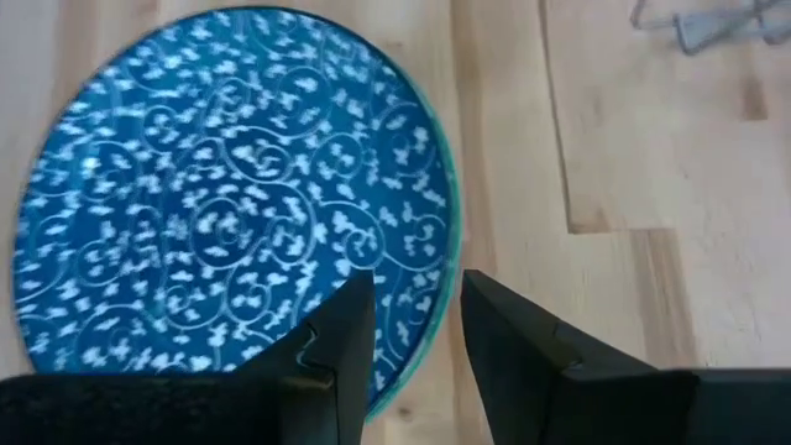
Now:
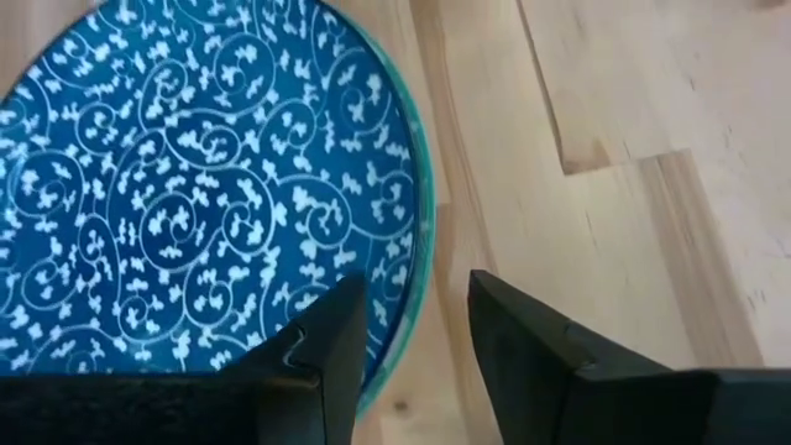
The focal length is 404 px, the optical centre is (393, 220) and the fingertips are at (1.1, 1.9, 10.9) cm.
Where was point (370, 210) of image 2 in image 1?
[402, 243]
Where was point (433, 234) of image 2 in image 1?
[455, 271]
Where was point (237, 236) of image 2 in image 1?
[280, 246]
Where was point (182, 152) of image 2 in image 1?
[236, 163]
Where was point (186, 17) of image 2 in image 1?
[256, 44]
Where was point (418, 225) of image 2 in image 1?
[444, 264]
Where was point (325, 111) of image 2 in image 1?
[372, 149]
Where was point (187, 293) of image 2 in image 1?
[228, 290]
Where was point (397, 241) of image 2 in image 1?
[424, 274]
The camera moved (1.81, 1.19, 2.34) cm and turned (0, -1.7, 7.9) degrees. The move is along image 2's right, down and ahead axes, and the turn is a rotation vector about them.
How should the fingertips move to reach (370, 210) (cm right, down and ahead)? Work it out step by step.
In image 1: (402, 243)
Lens distortion: small
Corrected for the turn = (402, 243) rotated by (0, 1.7, -7.9) degrees = (417, 241)
Shift in x = 417 - 370 = 47 px
Pixels from centre = 417 - 393 = 24 px
Depth = (focal length × move right - pixels from centre × move ahead) / shift = (404 × 1.81 - 24 × 2.34) / 47 = (731.24 - 56.16) / 47 = 675.08 / 47 = 14.4 cm
Right of the camera = (x - centre x) × depth / focal length = (370 - 393) × 14.4 / 404 = -0.8 cm
Down from the camera = (y - centre y) × depth / focal length = (210 - 220) × 14.4 / 404 = -0.4 cm
Offset = (right, down, depth) - fingertips = (-0.8, -0.4, 14.4) - (1.1, 1.9, 10.9) = (-1.9, -2.3, 3.5) cm
If I closed now, would that point be between the fingertips? no
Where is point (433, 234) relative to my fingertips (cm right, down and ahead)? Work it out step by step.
In image 1: (455, 271)
Lens distortion: small
Corrected for the turn = (455, 271) rotated by (0, 1.7, -7.9) degrees = (474, 261)
Shift in x = 474 - 433 = 41 px
Pixels from centre = 474 - 393 = 81 px
Depth = (focal length × move right - pixels from centre × move ahead) / shift = (404 × 1.81 - 81 × 2.34) / 41 = (731.24 - 189.54) / 41 = 541.7 / 41 = 13.2 cm
Right of the camera = (x - centre x) × depth / focal length = (433 - 393) × 13.2 / 404 = 1.3 cm
Down from the camera = (y - centre y) × depth / focal length = (234 - 220) × 13.2 / 404 = 0.5 cm
Offset = (right, down, depth) - fingertips = (1.3, 0.5, 13.2) - (1.1, 1.9, 10.9) = (0.2, -1.4, 2.3) cm
If I closed now, would that point be between the fingertips? no
